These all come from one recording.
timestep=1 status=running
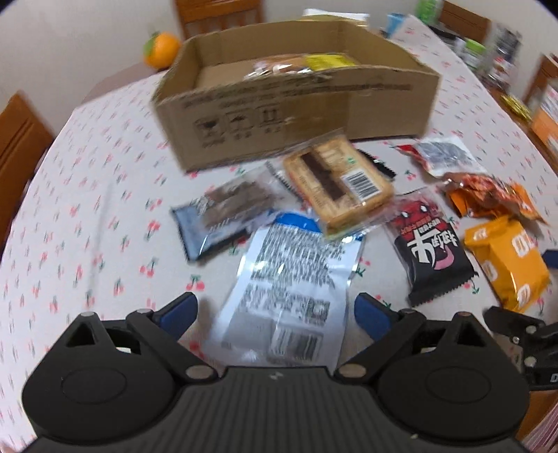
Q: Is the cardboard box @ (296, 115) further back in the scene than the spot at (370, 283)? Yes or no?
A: Yes.
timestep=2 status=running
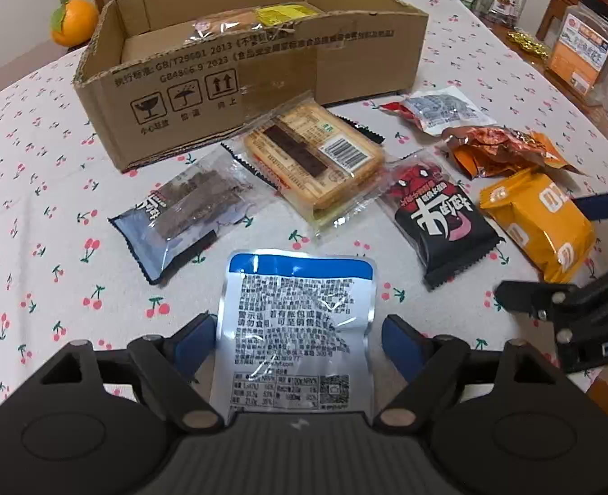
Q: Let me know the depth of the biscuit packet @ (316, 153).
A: 7.3 inches.
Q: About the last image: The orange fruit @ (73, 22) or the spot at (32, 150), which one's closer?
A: The spot at (32, 150).
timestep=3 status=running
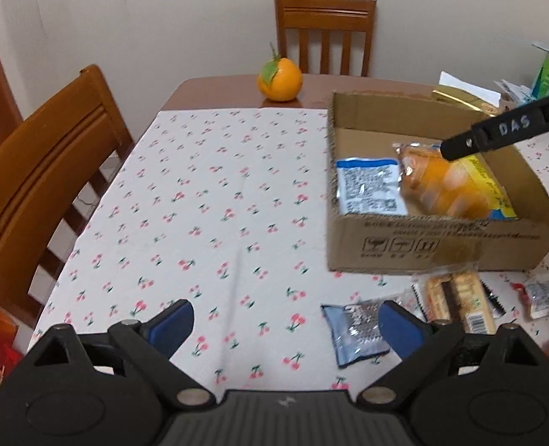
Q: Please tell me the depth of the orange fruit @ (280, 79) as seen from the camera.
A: 19.6 inches.
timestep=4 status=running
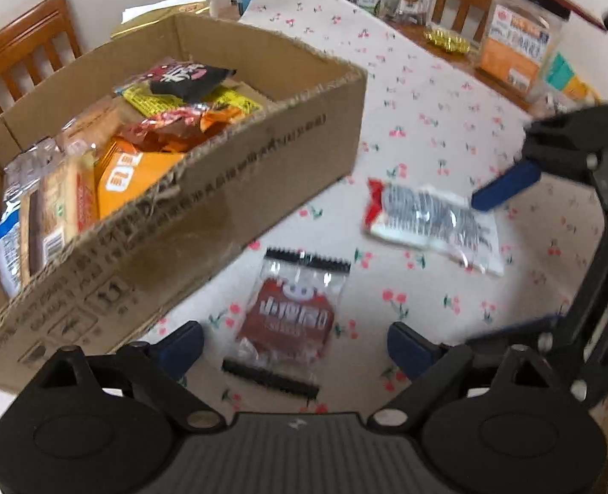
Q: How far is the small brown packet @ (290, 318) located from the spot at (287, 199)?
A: 2.5 inches.
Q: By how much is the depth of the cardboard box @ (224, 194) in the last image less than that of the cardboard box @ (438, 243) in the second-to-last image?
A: 4.6 inches.
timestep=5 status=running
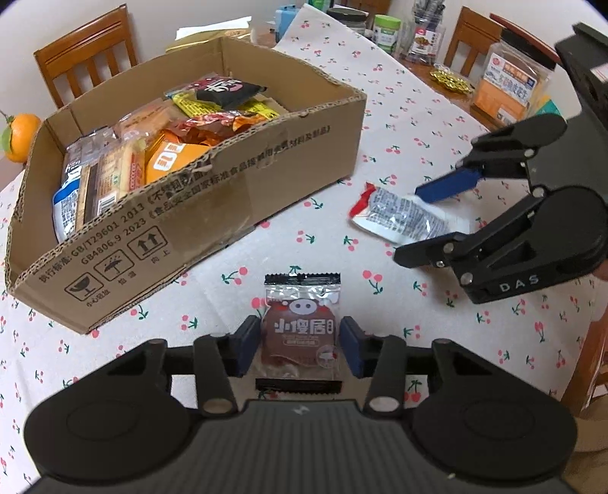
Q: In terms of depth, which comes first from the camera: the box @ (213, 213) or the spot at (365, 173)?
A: The box @ (213, 213).
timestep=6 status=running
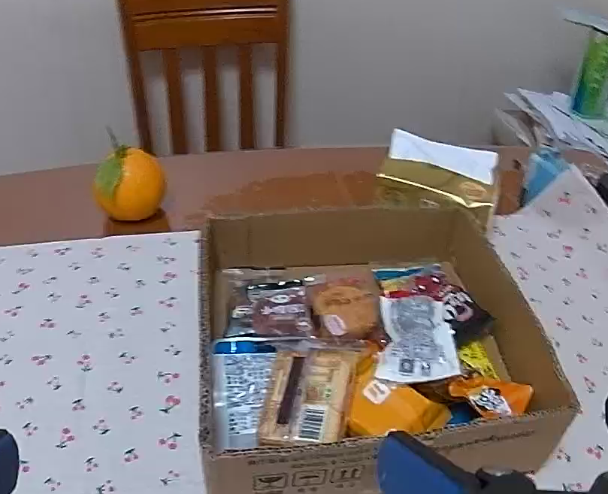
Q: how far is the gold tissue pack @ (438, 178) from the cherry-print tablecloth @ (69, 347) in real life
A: 16.2 inches.
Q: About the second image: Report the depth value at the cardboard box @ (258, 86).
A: 7.9 inches.
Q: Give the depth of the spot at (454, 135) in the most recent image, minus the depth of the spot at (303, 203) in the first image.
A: 53.4 inches.
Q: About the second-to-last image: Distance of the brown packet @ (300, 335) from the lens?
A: 5.7 inches.
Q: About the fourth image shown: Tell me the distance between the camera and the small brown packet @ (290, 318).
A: 6.2 inches.
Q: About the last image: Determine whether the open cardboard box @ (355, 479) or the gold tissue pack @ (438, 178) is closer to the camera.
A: The open cardboard box.
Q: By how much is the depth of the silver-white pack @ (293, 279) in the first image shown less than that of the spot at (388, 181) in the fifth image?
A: 2.8 inches.
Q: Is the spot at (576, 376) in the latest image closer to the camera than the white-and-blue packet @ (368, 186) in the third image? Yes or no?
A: No.
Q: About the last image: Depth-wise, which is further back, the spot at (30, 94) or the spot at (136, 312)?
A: The spot at (30, 94).
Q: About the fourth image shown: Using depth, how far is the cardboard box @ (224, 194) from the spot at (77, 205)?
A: 3.1 inches.
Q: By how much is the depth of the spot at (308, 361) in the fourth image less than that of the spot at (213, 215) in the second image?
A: 1.1 inches.
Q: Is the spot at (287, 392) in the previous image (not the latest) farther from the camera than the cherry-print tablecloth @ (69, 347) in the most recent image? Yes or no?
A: No.
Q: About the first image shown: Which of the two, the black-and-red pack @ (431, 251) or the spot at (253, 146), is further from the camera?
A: The spot at (253, 146).
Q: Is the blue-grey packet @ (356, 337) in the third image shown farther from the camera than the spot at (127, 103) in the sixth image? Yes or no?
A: No.
